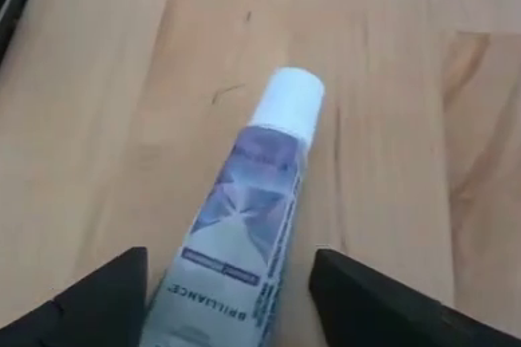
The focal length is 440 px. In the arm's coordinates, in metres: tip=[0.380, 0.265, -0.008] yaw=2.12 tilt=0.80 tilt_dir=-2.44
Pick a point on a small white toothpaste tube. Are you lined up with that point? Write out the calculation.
Small white toothpaste tube: pixel (236, 220)
Where the gripper would land if it went straight down: (241, 264)
Offset right in the picture ≈ 0.000 m
Offset up in the picture ≈ 0.006 m
Picture right, in the arm's axes = (cos(yaw), sin(yaw)) = (cos(2.12), sin(2.12)) = (-0.522, 0.853)
Picture up, in the arm's axes = (-sin(yaw), cos(yaw)) = (-0.853, -0.522)
Move = offset right × picture right + offset up × picture up = 0.000 × (-0.522, 0.853) + 0.006 × (-0.853, -0.522) = (-0.005, -0.003) m
Goal = tip + move = (0.380, 0.265) + (-0.005, -0.003) = (0.375, 0.262) m
Distance to move = √((-0.005)² + (-0.003)²) = 0.006 m
Lined up (within 0.02 m)? 0.006 < 0.02, so yes
